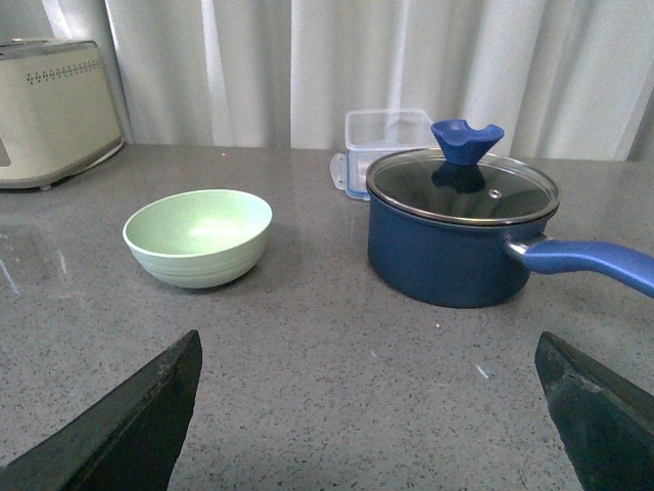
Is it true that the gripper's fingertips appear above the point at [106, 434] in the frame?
yes
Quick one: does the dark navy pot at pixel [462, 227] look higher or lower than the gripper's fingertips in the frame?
higher
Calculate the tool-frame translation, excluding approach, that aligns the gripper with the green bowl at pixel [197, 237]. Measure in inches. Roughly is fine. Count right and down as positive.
[-6, 5]
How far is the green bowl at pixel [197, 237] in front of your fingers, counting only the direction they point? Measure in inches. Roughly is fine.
12
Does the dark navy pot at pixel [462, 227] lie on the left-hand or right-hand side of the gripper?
right
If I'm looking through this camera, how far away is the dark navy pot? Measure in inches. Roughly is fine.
12
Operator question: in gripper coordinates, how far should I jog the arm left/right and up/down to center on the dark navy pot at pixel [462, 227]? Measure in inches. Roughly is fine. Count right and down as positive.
[4, 3]
